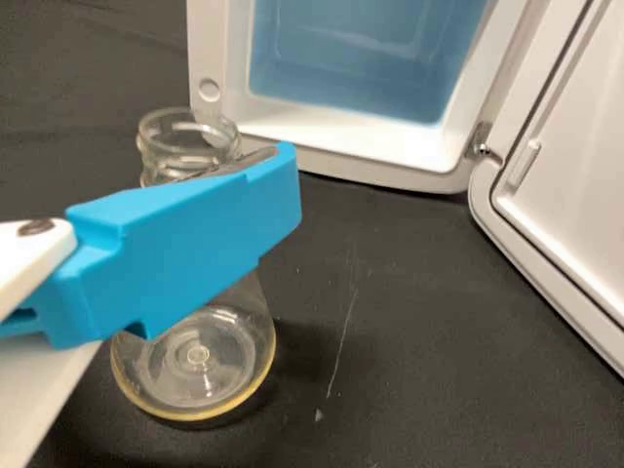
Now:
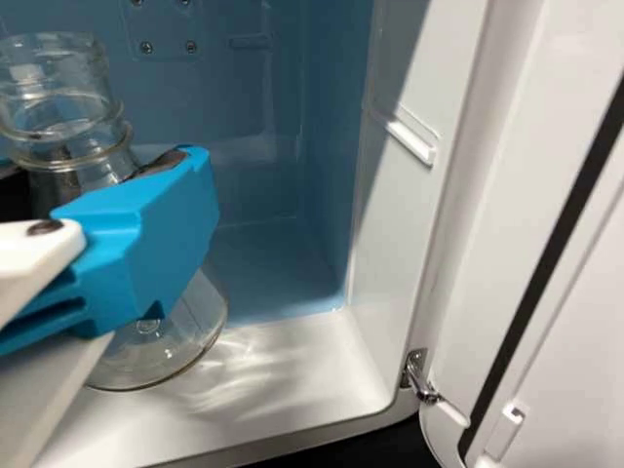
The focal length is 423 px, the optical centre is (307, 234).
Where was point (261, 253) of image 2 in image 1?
[393, 96]
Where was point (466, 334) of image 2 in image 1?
[519, 98]
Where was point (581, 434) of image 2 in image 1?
[567, 141]
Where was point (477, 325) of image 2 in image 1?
[527, 88]
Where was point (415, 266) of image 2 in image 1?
[501, 55]
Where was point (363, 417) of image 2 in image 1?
[433, 170]
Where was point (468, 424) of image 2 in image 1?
[502, 166]
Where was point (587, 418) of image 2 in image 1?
[573, 128]
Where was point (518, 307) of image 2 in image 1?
[554, 65]
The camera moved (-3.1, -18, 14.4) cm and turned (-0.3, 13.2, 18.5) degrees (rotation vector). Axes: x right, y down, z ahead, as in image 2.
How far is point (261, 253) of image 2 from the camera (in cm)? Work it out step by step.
In image 1: (393, 96)
Lens distortion: small
Without the rotation = (393, 96) rotated by (0.3, -13.2, -18.5) degrees = (248, 90)
Disparity in y = 90 − 253 = -163 px
Pixels from centre = 90 − 234 = -144 px
Depth = (focal length × move down − pixels from centre × move ahead) ÷ disparity = (423 × (-18) − (-144) × 14.4) ÷ (-163) = (-7614 − (-2073.6)) ÷ (-163) = -5540.4 ÷ (-163) = 34.0 cm
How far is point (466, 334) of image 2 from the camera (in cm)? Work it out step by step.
In image 1: (519, 98)
Lens distortion: small
Without the rotation = (519, 98) rotated by (0.3, -13.2, -18.5) degrees = (361, 64)
Disparity in y = 64 − 334 = -270 px
Pixels from centre = 64 − 234 = -170 px
Depth = (focal length × move down − pixels from centre × move ahead) ÷ disparity = (423 × (-18) − (-170) × 14.4) ÷ (-270) = (-7614 − (-2448)) ÷ (-270) = -5166 ÷ (-270) = 19.1 cm
